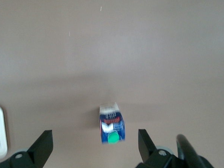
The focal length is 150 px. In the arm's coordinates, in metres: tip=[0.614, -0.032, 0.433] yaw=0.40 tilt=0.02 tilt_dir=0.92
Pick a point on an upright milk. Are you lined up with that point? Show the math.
Upright milk: at (112, 123)
Going straight down, the gripper lands at: (99, 82)
Gap right in the picture ≈ 0.039 m
Gap up in the picture ≈ -0.099 m
Picture right, in the arm's axes = (cos(yaw), sin(yaw)) = (cos(0.40), sin(0.40)) = (0.921, 0.389)
Picture up, in the arm's axes = (-sin(yaw), cos(yaw)) = (-0.389, 0.921)
Move = gap right * picture right + gap up * picture up = 0.039 * (0.921, 0.389) + (-0.099) * (-0.389, 0.921) = (0.074, -0.076) m
New position = tip + move = (0.614, -0.032) + (0.074, -0.076) = (0.688, -0.108) m
Length of the move = sqrt(0.074^2 + (-0.076)^2) = 0.106 m
Lined up (within 0.02 m)? 0.106 >= 0.02, so no
